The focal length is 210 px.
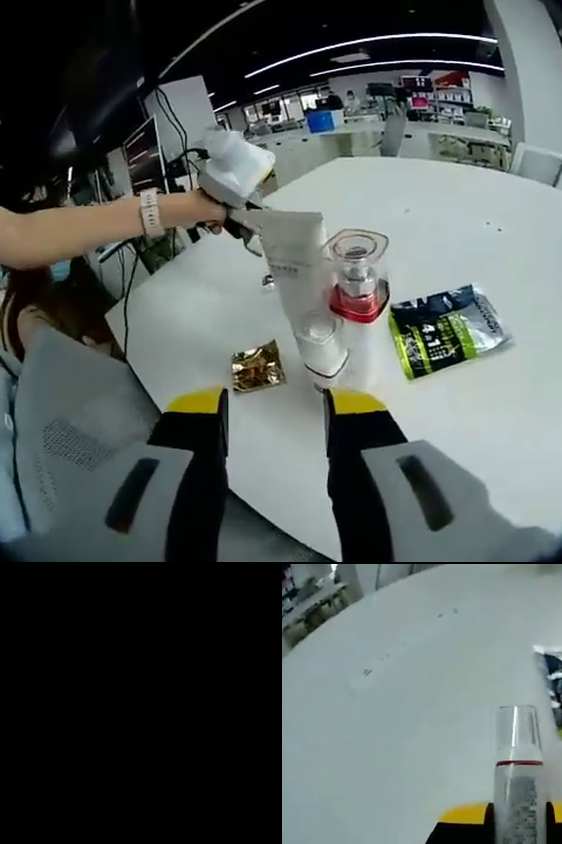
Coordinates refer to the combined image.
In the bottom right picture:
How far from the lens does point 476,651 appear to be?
0.31m

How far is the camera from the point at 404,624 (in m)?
0.46

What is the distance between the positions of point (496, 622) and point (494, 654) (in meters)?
0.11

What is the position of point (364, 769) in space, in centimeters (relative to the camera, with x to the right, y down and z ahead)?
(-7.2, 7.1, 23.4)

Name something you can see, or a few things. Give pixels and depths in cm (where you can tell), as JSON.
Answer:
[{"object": "counter", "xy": [371, 726], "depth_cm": 27.5}, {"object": "clear-capped bottle", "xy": [517, 826]}]

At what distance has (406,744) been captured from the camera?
0.24 metres

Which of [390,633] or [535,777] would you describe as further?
[390,633]

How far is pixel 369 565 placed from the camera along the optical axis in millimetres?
2030

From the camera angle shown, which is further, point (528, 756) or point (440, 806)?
point (440, 806)

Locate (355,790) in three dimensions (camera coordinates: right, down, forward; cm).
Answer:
(-8.3, 9.1, 22.0)

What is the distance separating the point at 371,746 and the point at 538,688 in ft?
0.71

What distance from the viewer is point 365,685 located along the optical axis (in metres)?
0.34

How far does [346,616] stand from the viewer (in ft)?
2.29

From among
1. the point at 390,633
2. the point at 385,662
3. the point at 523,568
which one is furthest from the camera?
the point at 523,568

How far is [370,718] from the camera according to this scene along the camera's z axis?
0.29m

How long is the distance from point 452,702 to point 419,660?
11.6 centimetres

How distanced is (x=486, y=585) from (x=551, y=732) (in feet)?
1.71

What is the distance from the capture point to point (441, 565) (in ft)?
3.03
